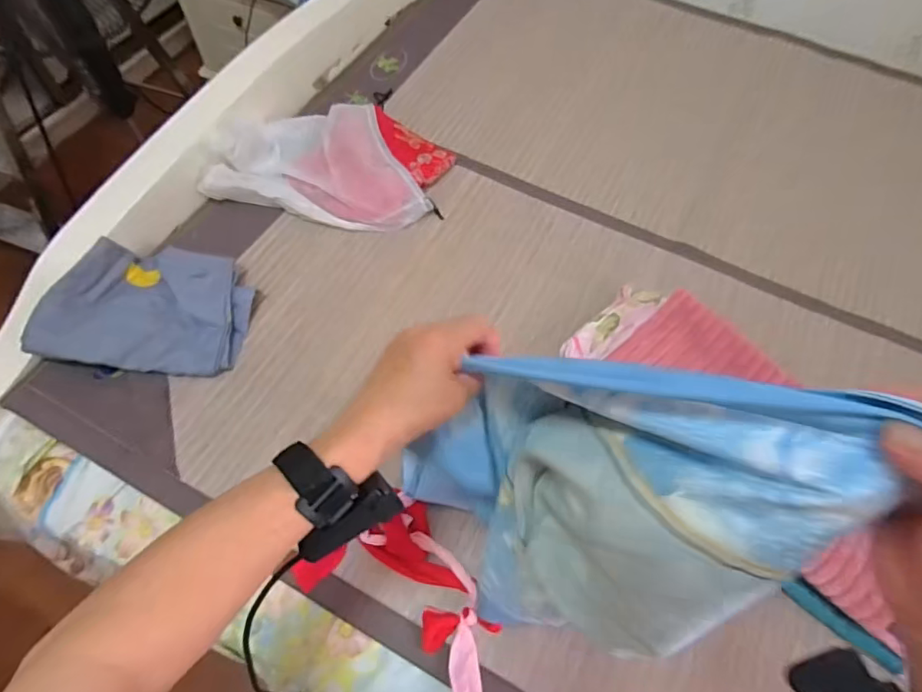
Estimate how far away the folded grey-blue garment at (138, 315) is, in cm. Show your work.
Edges: (40, 297), (248, 330)
True size ~ 30.3 cm
Apparent size = sqrt((248 - 40)**2 + (330 - 297)**2) = 211 px
Focal length ~ 540 px
Depth = focal length * true size / apparent size = 540 * 30.3 / 211 = 77.5 cm
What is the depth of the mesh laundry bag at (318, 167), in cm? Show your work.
Edges: (197, 187), (421, 187)
True size ~ 39.1 cm
Apparent size = 421 - 197 = 224 px
Depth = focal length * true size / apparent size = 540 * 39.1 / 224 = 94.3 cm
